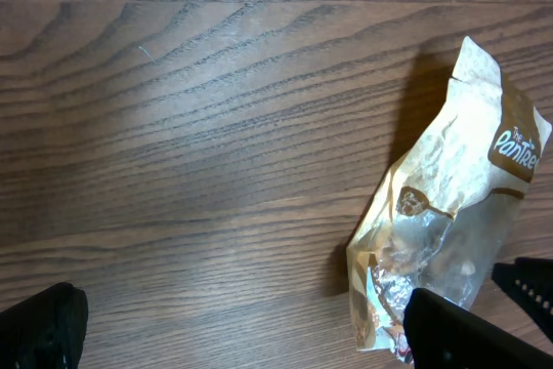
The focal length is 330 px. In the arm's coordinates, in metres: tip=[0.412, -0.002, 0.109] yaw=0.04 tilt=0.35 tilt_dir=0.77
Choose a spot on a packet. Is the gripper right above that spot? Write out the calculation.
Packet: at (428, 239)
Going straight down, the gripper lands at: (189, 199)
Error right in the image ≈ 0.156 m
Error up in the image ≈ -0.029 m
Image right, in the arm's axes = (cos(yaw), sin(yaw)) = (cos(0.04), sin(0.04)) = (0.999, 0.040)
Image up, in the arm's axes = (-sin(yaw), cos(yaw)) = (-0.040, 0.999)
Move = error right × image right + error up × image up = 0.156 × (0.999, 0.040) + (-0.029) × (-0.040, 0.999) = (0.157, -0.023) m
Goal = tip + move = (0.412, -0.002) + (0.157, -0.023) = (0.569, -0.025) m
Distance to move = √(0.157² + (-0.023)²) = 0.159 m
Lined up (within 0.02 m)? 0.159 ≥ 0.02, so no
